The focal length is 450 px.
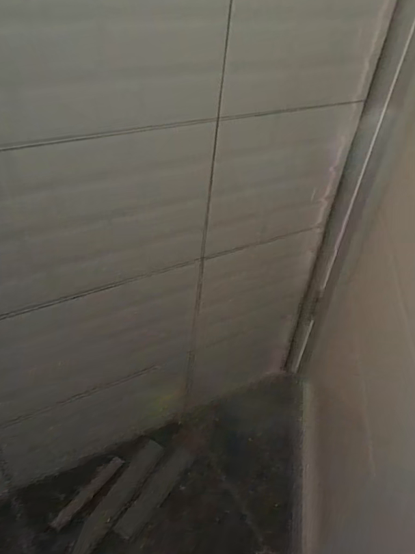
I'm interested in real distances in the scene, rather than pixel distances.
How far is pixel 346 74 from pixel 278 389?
659mm

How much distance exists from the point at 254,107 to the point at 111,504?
0.743 m

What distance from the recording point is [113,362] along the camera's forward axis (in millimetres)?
811

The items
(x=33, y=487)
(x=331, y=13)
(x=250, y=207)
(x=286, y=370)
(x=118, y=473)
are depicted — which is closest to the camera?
(x=331, y=13)

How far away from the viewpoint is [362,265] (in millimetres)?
743

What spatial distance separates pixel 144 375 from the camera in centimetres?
85.9

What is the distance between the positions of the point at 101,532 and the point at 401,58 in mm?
940

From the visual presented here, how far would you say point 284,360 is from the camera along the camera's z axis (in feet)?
3.414

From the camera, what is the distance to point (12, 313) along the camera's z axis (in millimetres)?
608

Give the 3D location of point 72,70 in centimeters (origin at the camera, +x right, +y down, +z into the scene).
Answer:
(-19.5, -29.8, 64.8)

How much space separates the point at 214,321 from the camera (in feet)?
2.829

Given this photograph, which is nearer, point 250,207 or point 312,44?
point 312,44

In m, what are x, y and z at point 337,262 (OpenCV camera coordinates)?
(0.240, -0.026, 0.833)

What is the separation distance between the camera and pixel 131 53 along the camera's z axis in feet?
1.815

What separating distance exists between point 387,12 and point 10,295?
644mm

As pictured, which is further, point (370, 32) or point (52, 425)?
point (52, 425)

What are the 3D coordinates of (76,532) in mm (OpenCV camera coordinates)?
(-247, 481, 853)

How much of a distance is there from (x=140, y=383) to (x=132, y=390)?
20mm

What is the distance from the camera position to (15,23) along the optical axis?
1.722 ft

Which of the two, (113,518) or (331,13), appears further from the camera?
(113,518)

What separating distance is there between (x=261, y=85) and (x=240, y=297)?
393mm

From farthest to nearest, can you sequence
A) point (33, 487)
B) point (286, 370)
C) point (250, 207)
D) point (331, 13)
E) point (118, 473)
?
point (286, 370)
point (118, 473)
point (33, 487)
point (250, 207)
point (331, 13)

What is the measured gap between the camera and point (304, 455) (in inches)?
33.00
